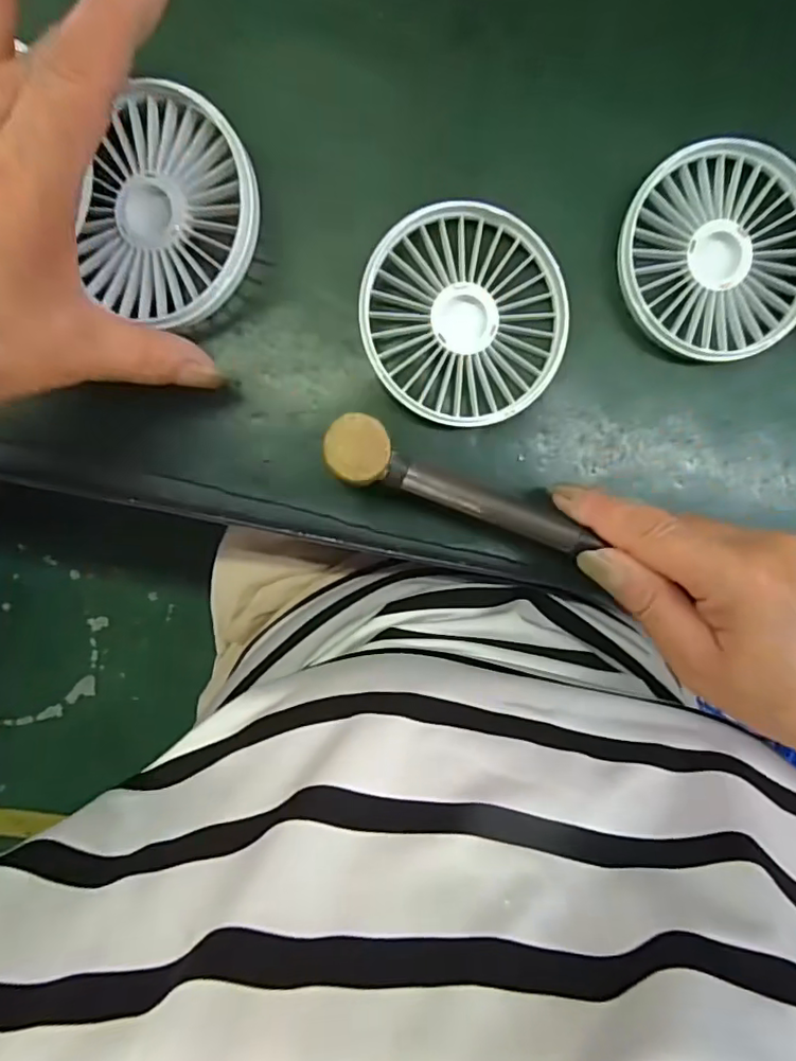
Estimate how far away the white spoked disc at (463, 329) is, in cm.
26.5
